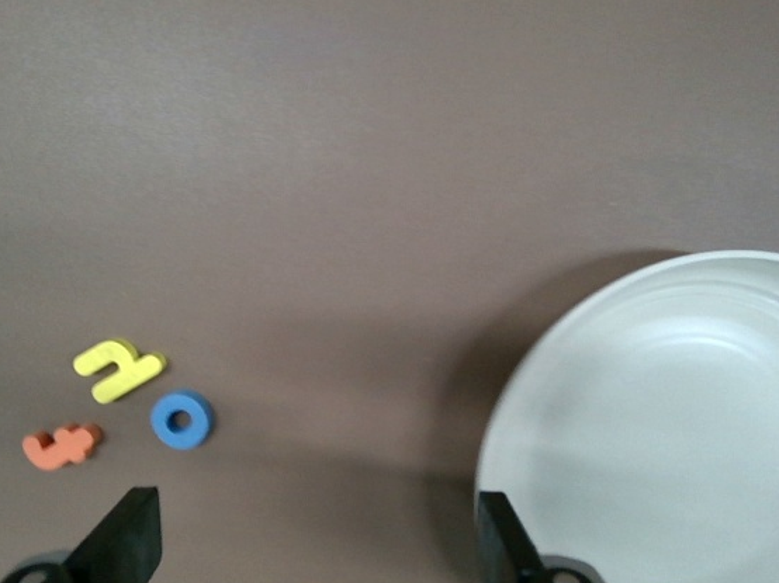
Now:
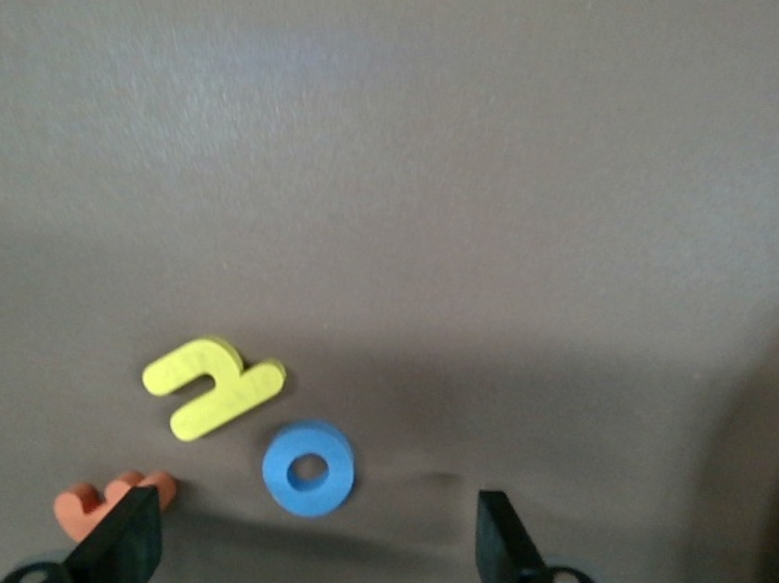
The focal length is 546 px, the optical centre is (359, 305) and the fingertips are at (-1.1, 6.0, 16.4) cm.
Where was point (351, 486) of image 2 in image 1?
[207, 430]
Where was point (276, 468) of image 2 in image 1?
[159, 419]
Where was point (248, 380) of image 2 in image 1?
[139, 366]
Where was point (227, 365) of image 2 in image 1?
[126, 357]
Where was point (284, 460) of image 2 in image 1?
[164, 414]
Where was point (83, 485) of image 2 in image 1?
[40, 431]
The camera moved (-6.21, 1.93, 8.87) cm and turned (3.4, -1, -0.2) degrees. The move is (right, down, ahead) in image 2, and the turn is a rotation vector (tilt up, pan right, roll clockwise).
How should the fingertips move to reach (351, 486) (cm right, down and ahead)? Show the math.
In image 1: (207, 430)
Lens distortion: small
With the camera's turn undone = (207, 430) rotated by (-3.4, 1, 0.2) degrees = (214, 463)
Parallax in x = 214 - 351 = -137 px
Pixels from centre = 214 - 359 = -145 px
Depth = (focal length * move right - pixels from centre * move ahead) / parallax = (546 * (-6.21) - (-145) * 8.87) / (-137) = (-3390.66 - (-1286.15)) / (-137) = -2104.51 / (-137) = 15.4 cm
Right of the camera = (x - centre x) * depth / focal length = (351 - 359) * 15.4 / 546 = -0.2 cm
Down from the camera = (y - centre y) * depth / focal length = (486 - 305) * 15.4 / 546 = 5.1 cm
Offset = (right, down, depth) - fingertips = (-0.2, 5.1, 15.4) - (-1.1, 6.0, 16.4) = (0.9, -0.9, -1.0) cm
Is that point where the fingertips would close? yes
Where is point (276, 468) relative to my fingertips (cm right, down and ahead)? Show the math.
In image 1: (159, 419)
Lens distortion: small
With the camera's turn undone = (159, 419) rotated by (-3.4, 1, 0.2) degrees = (167, 452)
Parallax in x = 167 - 276 = -109 px
Pixels from centre = 167 - 359 = -192 px
Depth = (focal length * move right - pixels from centre * move ahead) / parallax = (546 * (-6.21) - (-192) * 8.87) / (-109) = (-3390.66 - (-1703.04)) / (-109) = -1687.62 / (-109) = 15.5 cm
Right of the camera = (x - centre x) * depth / focal length = (276 - 359) * 15.5 / 546 = -2.4 cm
Down from the camera = (y - centre y) * depth / focal length = (468 - 305) * 15.5 / 546 = 4.6 cm
Offset = (right, down, depth) - fingertips = (-2.4, 4.6, 15.5) - (-1.1, 6.0, 16.4) = (-1.3, -1.4, -0.9) cm
Is that point where the fingertips would close? maybe
